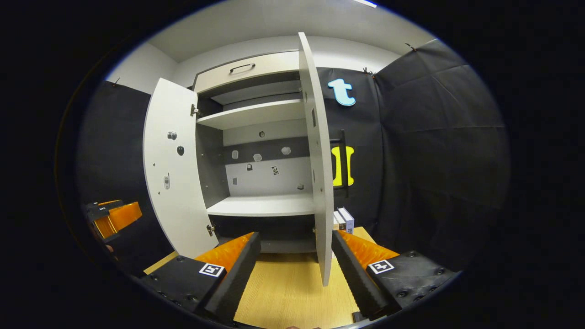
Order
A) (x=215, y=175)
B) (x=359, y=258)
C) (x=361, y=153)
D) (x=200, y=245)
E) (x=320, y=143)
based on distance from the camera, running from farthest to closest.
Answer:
(x=361, y=153) > (x=215, y=175) > (x=200, y=245) > (x=320, y=143) > (x=359, y=258)

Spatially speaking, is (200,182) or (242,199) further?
(242,199)

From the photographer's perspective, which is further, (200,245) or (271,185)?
(271,185)

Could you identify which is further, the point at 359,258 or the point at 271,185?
the point at 271,185

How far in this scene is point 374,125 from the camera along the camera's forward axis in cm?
83.6

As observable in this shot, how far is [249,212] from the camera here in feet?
1.745

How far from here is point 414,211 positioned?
24.54 inches

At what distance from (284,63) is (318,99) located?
0.462 meters

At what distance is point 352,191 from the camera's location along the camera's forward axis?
2.895ft

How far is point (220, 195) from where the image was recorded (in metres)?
0.696

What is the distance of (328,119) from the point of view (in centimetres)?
82.3

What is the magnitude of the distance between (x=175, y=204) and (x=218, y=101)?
653 millimetres

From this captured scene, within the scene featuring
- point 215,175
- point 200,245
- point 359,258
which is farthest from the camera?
point 215,175

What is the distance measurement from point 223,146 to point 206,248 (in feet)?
2.055

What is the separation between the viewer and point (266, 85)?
1.976 ft

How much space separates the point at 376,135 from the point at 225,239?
1.138 metres

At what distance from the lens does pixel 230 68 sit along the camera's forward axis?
485 millimetres

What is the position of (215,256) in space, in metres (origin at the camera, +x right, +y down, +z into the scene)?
(-0.065, 0.082, 0.086)

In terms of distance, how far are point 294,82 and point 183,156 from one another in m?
0.617

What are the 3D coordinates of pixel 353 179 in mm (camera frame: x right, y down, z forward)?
(379, 84, 873)

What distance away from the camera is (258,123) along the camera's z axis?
0.739 meters

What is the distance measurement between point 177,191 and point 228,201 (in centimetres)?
31.0

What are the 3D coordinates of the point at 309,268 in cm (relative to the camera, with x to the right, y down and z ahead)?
(7.2, 50.7, 50.1)
